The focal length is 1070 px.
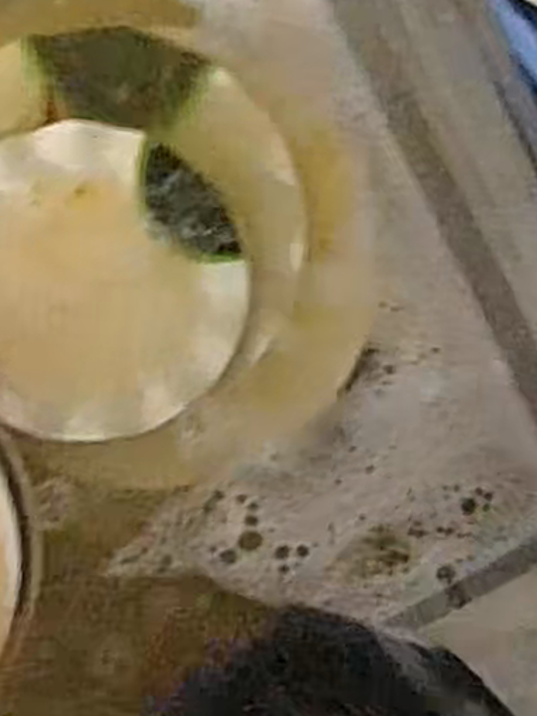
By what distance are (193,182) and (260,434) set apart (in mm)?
137

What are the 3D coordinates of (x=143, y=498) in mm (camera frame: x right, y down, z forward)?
(-65, 74, 568)

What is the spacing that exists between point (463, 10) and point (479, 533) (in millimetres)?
264

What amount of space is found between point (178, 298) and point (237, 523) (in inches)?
4.85

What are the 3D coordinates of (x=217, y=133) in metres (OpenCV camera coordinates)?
(-0.025, -0.118, 0.585)

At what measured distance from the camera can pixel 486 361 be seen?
56.9cm

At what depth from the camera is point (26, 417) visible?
0.57 meters

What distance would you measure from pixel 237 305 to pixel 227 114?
0.332ft

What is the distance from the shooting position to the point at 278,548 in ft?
1.86

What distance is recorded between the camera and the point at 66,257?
580 millimetres

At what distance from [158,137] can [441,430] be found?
0.21 m

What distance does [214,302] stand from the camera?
0.58m

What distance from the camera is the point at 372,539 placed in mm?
570

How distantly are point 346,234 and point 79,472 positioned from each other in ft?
0.62

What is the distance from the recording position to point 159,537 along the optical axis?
566 millimetres

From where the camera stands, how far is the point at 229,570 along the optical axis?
1.853 feet

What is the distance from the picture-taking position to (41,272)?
579 mm

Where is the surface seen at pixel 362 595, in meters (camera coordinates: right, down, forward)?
(0.050, 0.127, 0.563)
